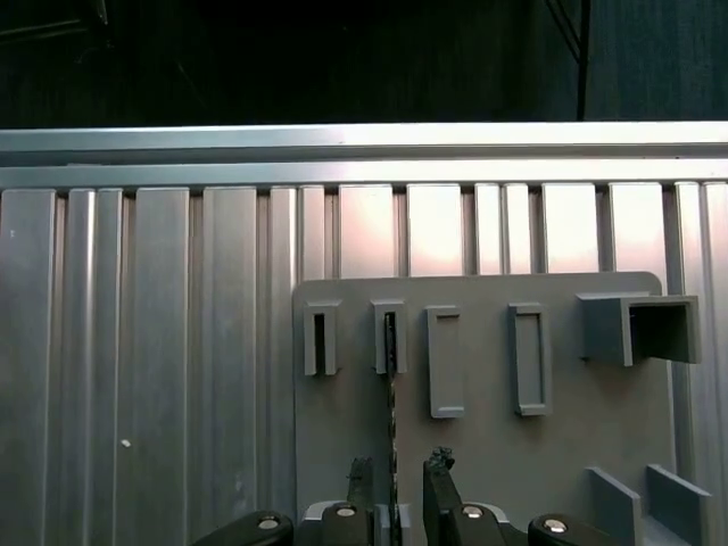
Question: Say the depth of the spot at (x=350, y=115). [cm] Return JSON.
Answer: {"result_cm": 109.8}

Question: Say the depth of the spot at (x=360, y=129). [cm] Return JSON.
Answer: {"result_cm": 26.4}

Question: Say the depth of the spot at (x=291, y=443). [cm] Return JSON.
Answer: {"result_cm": 25.4}

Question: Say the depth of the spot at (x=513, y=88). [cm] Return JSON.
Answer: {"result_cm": 110.8}

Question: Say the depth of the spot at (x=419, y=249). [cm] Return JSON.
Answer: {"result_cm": 26.0}

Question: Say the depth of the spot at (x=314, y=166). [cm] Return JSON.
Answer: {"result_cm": 26.2}

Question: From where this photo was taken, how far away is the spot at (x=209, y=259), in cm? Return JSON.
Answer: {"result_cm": 25.9}

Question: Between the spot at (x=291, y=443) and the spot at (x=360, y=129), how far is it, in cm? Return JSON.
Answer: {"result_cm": 18.5}

